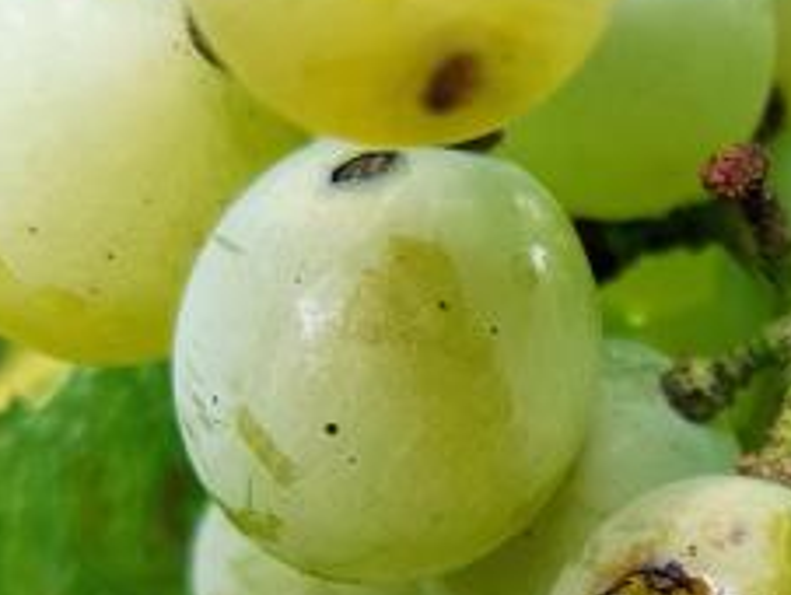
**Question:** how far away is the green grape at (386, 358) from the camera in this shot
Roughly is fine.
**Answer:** 16 centimeters

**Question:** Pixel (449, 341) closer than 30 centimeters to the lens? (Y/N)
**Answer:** Y

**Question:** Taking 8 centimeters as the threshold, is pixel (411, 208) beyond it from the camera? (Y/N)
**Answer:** Y

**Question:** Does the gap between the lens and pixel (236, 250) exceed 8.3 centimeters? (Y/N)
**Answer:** Y

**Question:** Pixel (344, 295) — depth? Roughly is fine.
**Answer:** 16 centimeters

